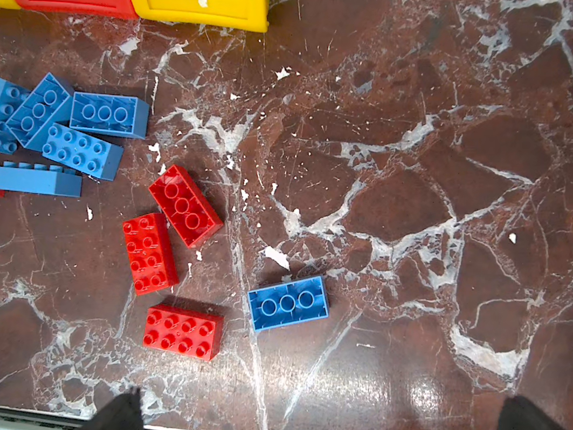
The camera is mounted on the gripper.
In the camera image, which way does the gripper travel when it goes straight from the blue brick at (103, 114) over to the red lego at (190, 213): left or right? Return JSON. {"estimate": "right"}
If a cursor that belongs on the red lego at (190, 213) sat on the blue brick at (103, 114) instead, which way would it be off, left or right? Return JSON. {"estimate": "left"}
